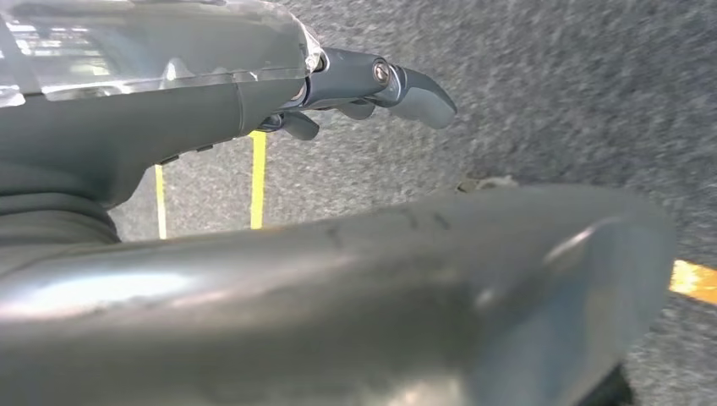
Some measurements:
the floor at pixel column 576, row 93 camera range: 22 cm.
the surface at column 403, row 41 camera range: 30 cm.
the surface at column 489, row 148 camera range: 27 cm.
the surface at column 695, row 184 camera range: 19 cm.
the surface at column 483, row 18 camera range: 26 cm.
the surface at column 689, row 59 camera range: 19 cm.
